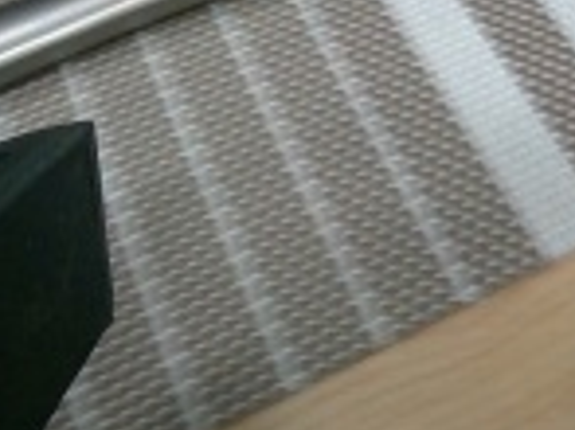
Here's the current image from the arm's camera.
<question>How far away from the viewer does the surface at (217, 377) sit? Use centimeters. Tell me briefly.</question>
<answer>11.3 cm or so.</answer>
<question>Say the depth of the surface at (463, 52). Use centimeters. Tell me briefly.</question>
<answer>Maybe 12.8 cm.</answer>
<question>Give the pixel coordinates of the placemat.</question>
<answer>(565, 91)</answer>
